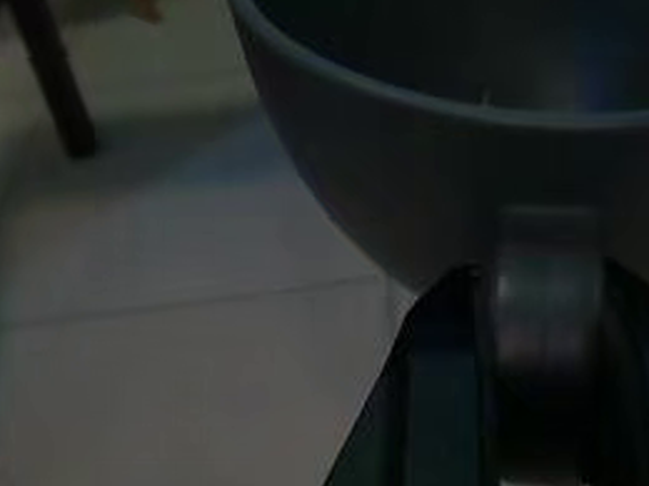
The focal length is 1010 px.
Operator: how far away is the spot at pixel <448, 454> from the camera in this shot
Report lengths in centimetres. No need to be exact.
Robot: 7
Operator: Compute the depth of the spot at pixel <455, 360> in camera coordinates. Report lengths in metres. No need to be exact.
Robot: 0.08
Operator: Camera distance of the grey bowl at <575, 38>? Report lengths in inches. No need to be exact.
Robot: 7
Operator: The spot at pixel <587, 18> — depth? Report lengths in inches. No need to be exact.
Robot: 6
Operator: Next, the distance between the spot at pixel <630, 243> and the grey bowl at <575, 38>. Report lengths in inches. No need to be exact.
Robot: 3
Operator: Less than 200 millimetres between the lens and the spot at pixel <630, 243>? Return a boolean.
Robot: true
